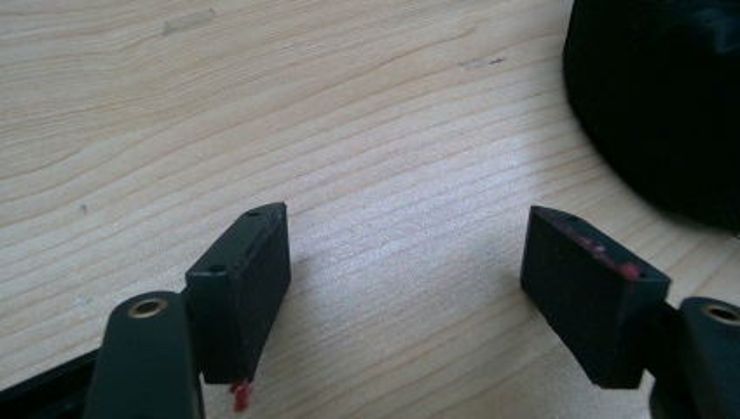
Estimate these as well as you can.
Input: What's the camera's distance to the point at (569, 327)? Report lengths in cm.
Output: 8.6 cm
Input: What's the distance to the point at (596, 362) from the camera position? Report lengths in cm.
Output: 7.8 cm
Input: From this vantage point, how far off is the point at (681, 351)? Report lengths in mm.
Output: 63 mm
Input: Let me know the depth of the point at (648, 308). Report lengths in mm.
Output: 71 mm
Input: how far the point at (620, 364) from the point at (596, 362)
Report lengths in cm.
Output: 0.5 cm
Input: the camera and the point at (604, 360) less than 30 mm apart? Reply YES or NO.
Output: NO
